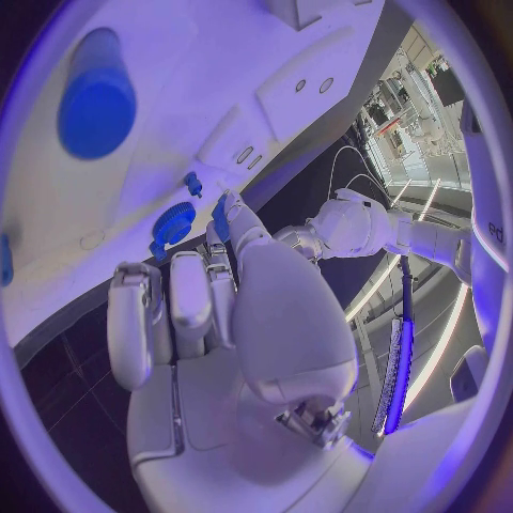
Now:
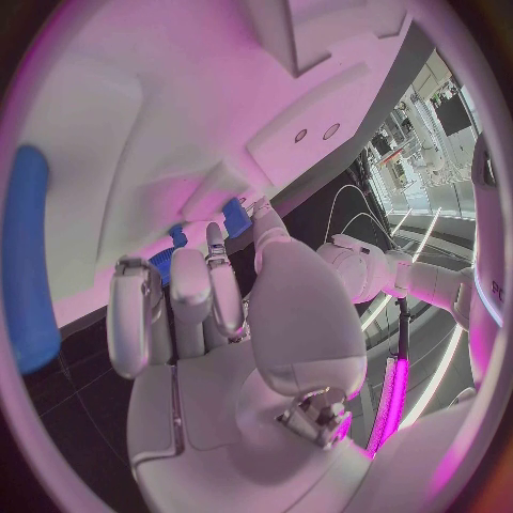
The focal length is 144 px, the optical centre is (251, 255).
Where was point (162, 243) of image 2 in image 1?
[177, 193]
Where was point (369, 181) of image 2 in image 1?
[367, 148]
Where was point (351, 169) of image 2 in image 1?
[347, 135]
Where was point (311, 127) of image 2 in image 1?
[309, 79]
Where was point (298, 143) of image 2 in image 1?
[298, 93]
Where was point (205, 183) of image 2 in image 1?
[220, 126]
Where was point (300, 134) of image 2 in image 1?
[300, 84]
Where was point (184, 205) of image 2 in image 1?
[200, 150]
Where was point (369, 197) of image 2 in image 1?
[367, 161]
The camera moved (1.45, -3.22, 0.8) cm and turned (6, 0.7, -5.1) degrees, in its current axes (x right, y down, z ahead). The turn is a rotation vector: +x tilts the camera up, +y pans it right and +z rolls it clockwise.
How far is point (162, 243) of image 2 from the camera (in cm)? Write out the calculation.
In image 1: (177, 193)
Lens distortion: too large to triangulate
Estimated depth ≈ 13.4 cm
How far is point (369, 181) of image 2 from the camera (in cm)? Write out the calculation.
In image 1: (367, 148)
Lens distortion: too large to triangulate
Estimated depth ≈ 48.2 cm
